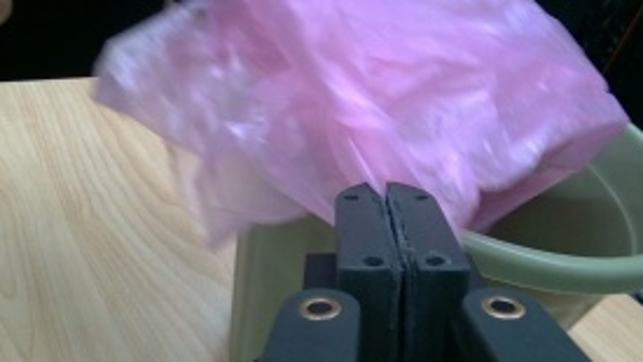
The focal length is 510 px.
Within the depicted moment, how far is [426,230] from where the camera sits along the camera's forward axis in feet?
0.289

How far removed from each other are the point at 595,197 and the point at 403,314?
23.8cm

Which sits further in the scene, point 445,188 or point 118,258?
point 118,258

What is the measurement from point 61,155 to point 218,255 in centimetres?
16.9

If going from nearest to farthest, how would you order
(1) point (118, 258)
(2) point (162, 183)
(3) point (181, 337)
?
1. (3) point (181, 337)
2. (1) point (118, 258)
3. (2) point (162, 183)

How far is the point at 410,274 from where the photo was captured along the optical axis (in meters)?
0.078

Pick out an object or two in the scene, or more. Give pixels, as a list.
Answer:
- bucket (597, 248)
- bag (372, 61)

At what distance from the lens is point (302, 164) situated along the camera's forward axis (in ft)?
0.423

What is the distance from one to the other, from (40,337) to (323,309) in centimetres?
29.3

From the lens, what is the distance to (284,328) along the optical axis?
0.064 metres

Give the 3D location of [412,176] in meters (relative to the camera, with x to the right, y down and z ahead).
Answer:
(0.023, -0.001, 0.128)

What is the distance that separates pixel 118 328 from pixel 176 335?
0.035 metres

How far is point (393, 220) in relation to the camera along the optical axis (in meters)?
0.094

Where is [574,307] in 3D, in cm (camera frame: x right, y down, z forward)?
(8.8, 4.4, 17.3)

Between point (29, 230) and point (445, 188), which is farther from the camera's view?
point (29, 230)

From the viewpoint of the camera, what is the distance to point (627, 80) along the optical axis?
1.747 metres

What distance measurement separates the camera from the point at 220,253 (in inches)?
15.19

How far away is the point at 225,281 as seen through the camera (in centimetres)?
36.7
